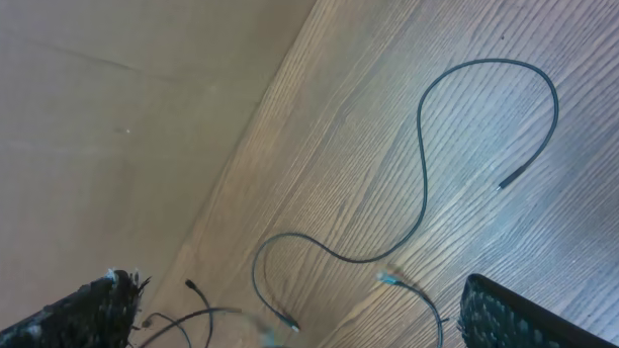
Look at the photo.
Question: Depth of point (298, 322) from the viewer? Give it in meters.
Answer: Somewhere near 0.589 m.

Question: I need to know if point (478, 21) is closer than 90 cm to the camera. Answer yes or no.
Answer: yes

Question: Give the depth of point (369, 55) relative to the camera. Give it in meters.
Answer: I'd say 0.508 m.

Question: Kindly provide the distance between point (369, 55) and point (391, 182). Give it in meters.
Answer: Looks like 0.200 m.

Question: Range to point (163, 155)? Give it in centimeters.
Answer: 56.1 cm, roughly.

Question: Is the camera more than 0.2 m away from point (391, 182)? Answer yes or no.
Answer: yes

